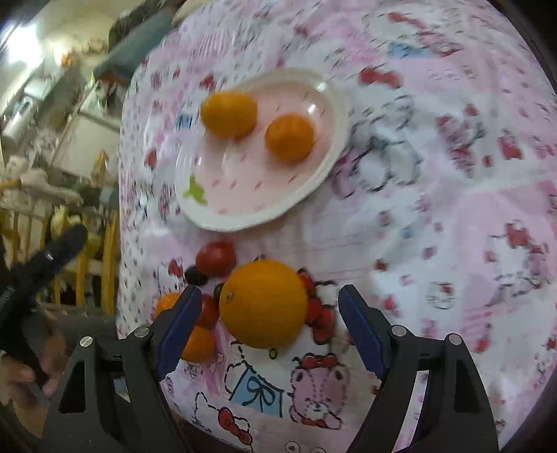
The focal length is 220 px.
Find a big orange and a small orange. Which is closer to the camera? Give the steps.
Big orange: pixel (264, 298), depth: about 12.8 cm
Small orange: pixel (289, 137), depth: about 16.2 cm
Depths: 12.8 < 16.2
Closer to the camera: big orange
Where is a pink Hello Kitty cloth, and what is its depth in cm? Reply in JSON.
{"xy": [434, 213], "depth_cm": 11.1}
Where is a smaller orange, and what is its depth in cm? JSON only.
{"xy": [200, 348], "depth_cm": 16.1}
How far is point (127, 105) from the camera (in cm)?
35.1
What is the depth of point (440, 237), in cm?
10.8
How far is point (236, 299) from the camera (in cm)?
13.2
